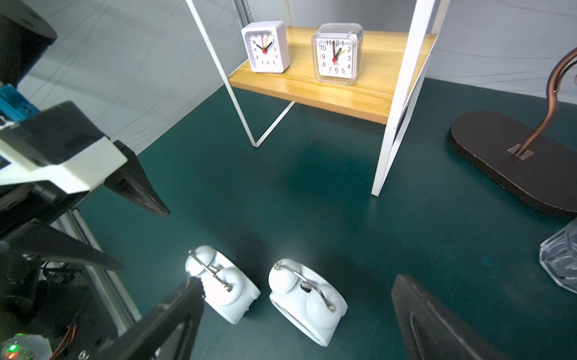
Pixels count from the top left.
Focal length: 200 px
1. please estimate depth for the spot at pixel <283, 330>
Answer in cm.
27.4
2. What's the depth of the spot at pixel <340, 163> in this frame? Answer in cm.
42.7
3. What's the camera's distance to the spot at pixel <527, 243>? Answer in cm.
28.6
